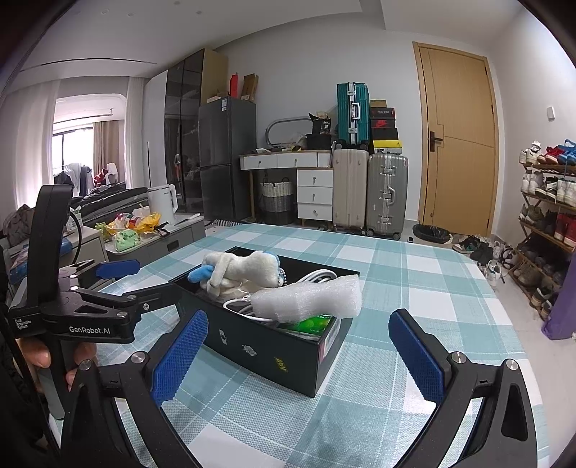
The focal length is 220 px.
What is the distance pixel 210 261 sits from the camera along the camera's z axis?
218 mm

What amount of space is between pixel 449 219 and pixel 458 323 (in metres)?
2.257

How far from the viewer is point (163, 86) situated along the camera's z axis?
6.854 feet

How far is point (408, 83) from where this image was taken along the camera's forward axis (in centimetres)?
157.7

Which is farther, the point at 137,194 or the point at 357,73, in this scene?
the point at 357,73

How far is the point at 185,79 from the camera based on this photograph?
1.981m

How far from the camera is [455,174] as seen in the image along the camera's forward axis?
176.3 centimetres

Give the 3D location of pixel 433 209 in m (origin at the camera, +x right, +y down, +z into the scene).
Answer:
(1.421, -0.426, 2.003)

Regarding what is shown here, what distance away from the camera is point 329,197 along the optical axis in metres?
1.936

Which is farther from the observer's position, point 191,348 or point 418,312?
point 418,312

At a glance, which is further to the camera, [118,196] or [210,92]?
[210,92]

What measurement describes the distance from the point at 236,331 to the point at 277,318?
1.55 inches

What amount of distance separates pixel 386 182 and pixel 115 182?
4.361 meters

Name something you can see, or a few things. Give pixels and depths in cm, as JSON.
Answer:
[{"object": "box", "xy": [266, 345], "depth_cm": 16.3}]

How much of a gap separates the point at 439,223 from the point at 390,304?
2.238 m

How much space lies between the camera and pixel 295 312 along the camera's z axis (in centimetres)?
16.1

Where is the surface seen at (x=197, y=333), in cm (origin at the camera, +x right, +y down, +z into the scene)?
(-4.9, 4.1, 9.3)

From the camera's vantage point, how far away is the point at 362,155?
5.510ft
